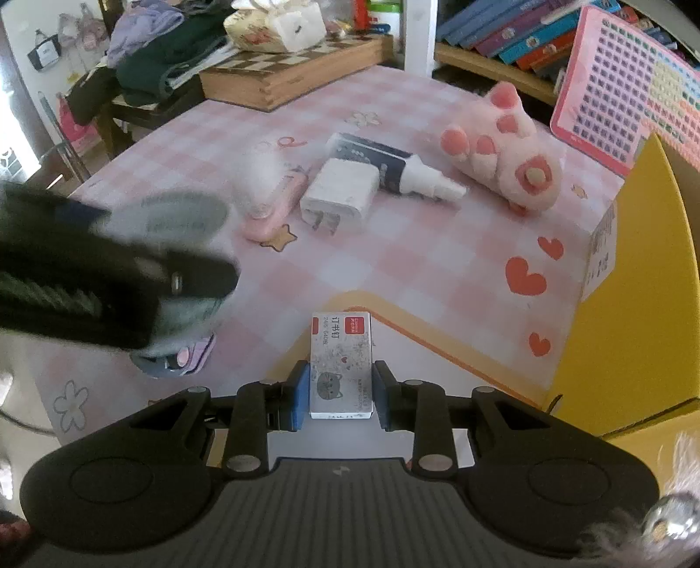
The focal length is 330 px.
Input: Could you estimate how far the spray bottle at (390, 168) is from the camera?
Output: The camera is separated from the spray bottle at (390, 168) by 22.9 cm.
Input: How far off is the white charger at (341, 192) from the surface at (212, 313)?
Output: The distance separating the surface at (212, 313) and the white charger at (341, 192) is roughly 12.9 cm.
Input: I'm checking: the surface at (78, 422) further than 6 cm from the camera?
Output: yes
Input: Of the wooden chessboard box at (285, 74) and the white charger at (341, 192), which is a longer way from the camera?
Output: Of the pair the wooden chessboard box at (285, 74) and the white charger at (341, 192), the one farther out is the wooden chessboard box.
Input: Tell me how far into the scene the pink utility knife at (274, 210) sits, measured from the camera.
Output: The range from the camera to the pink utility knife at (274, 210) is 22.1 cm.
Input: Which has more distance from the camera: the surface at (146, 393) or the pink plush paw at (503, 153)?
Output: From the camera's viewpoint, the farther of the pink plush paw at (503, 153) and the surface at (146, 393) is the pink plush paw at (503, 153).
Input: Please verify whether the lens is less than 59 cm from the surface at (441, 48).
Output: yes
